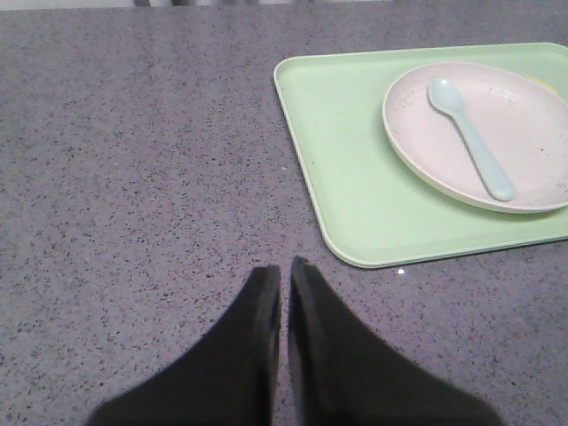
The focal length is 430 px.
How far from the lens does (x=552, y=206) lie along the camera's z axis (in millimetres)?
347

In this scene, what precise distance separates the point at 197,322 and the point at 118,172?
0.156 metres

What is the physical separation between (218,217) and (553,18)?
1.843ft

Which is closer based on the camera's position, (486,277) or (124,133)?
(486,277)

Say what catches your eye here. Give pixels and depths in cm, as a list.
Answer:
- pale blue spoon [470,134]: 42.1 cm

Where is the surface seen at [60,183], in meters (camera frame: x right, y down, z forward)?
(-0.186, -0.008, 0.363)

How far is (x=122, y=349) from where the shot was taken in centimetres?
28.2

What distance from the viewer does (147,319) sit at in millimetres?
296

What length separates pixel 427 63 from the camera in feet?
1.683

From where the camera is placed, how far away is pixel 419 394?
62 mm

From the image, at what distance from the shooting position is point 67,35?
49.6 centimetres

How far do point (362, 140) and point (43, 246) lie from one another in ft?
0.937

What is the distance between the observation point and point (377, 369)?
0.069 m

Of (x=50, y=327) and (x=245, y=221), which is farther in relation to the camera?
(x=245, y=221)

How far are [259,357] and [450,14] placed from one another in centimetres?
62.8

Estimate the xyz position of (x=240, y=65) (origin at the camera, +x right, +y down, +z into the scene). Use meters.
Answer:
(-0.050, -0.143, 0.486)

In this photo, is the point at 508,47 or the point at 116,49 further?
the point at 508,47

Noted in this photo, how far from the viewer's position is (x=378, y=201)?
374mm
